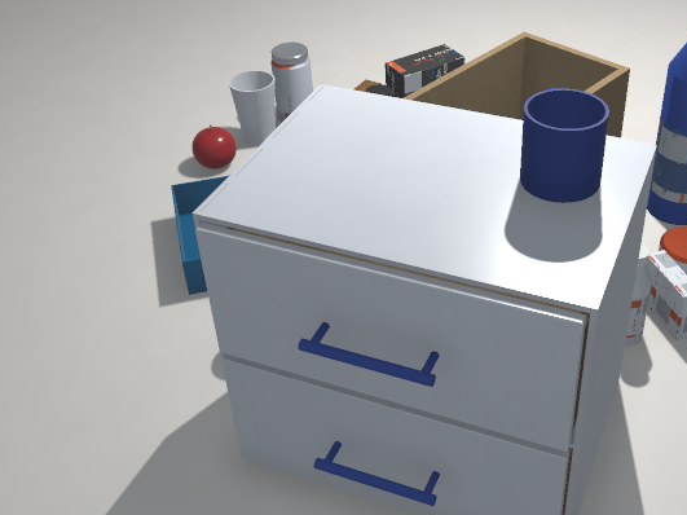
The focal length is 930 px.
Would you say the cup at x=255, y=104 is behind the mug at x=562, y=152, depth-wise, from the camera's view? yes
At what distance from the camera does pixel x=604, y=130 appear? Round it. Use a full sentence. The scene depth at pixel x=604, y=130 is 81 cm.
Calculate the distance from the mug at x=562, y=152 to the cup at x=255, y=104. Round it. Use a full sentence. Between the mug at x=562, y=152 and the cup at x=255, y=104, the distance is 81 cm.
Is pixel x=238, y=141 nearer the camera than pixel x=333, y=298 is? no
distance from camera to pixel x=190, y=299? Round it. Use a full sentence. The distance between the lens and pixel x=190, y=299 is 128 cm.
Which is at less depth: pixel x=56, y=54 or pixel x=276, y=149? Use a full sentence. Of pixel x=56, y=54 and pixel x=276, y=149, the camera is closer to pixel x=276, y=149.
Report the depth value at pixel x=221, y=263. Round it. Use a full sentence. The scene depth at pixel x=221, y=263 is 87 cm.
